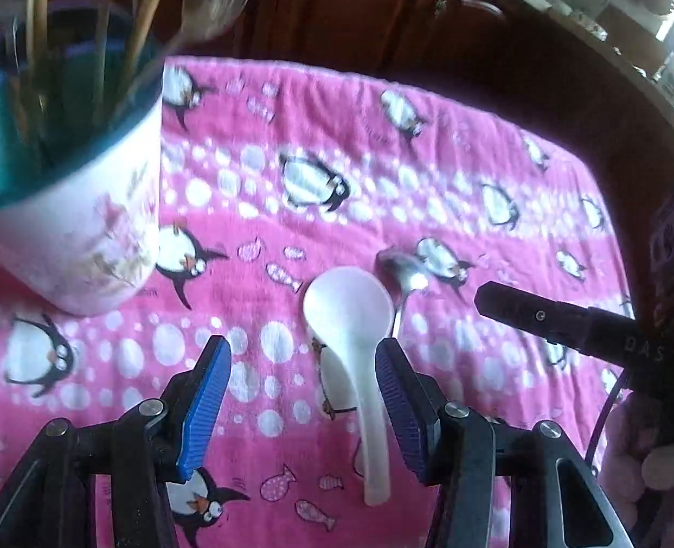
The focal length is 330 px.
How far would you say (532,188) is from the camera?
0.33 metres

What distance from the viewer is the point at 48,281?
4.28 inches

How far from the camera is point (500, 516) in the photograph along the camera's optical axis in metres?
0.16

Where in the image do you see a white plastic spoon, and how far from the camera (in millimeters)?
(350, 313), 203 millimeters

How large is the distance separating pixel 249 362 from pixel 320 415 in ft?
0.16

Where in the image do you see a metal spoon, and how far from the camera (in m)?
[397, 273], 0.236 m

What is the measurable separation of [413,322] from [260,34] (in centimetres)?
82.6

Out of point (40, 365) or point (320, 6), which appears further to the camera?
point (320, 6)

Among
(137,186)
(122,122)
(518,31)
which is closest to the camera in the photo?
(122,122)

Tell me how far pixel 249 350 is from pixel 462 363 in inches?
5.53

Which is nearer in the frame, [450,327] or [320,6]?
[450,327]

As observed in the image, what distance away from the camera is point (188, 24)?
8.0 cm

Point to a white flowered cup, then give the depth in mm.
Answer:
[90,232], 101 mm

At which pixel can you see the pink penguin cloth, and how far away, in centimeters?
(469, 156), 30.1 centimeters

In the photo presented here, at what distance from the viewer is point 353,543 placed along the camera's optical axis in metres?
0.14

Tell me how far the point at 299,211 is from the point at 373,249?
0.06 metres

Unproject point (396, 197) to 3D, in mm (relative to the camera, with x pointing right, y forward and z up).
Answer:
(50, 271, 63)

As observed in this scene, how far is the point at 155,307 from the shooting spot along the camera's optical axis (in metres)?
0.17

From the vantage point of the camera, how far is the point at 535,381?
0.22 m

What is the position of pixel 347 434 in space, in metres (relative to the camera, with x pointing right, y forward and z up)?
(0.007, 0.169, -0.088)

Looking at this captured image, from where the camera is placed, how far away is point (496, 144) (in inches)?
12.26
